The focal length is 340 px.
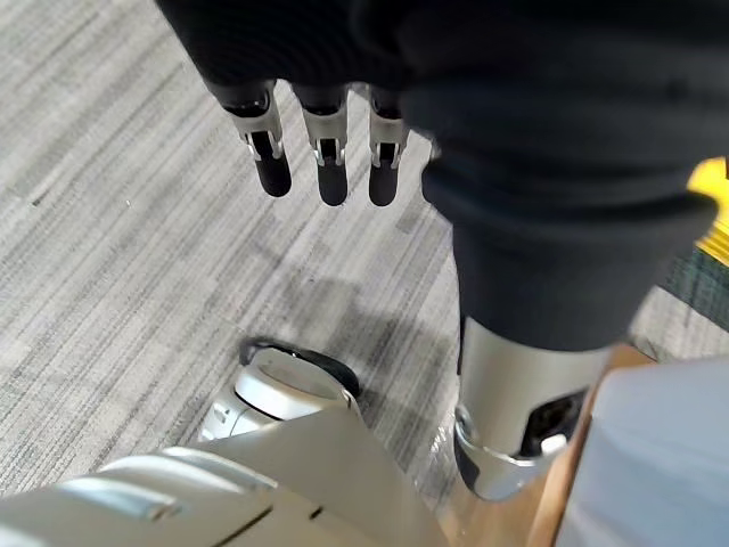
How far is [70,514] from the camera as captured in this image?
0.305 ft

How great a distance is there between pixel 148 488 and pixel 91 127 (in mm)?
635

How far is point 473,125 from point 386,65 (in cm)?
2.2

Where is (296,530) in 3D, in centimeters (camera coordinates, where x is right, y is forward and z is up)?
(-2.5, 11.2, -8.1)

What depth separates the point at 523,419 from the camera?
0.269 ft

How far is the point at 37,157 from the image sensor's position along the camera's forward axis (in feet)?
1.67

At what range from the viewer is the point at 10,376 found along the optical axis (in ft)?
1.47

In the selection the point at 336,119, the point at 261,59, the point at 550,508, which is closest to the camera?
the point at 261,59

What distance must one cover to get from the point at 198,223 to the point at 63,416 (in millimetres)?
312

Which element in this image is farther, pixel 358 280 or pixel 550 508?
pixel 358 280

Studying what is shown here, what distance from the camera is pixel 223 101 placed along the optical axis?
4.49 inches

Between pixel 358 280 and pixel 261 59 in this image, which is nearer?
pixel 261 59

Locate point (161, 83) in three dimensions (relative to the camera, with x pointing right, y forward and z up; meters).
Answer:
(-0.349, 0.564, 0.327)

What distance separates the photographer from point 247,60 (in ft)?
0.25

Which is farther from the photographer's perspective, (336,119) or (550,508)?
(550,508)

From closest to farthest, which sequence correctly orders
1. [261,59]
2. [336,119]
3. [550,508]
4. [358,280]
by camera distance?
1. [261,59]
2. [336,119]
3. [550,508]
4. [358,280]

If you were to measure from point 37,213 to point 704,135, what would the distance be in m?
0.70

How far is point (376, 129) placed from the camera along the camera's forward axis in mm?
152

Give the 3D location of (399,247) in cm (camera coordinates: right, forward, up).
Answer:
(4.2, 56.5, 5.8)

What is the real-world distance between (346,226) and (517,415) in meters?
0.50

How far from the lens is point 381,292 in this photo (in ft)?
1.78

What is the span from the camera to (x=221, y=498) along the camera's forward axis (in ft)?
0.39

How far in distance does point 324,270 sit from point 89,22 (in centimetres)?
57.4
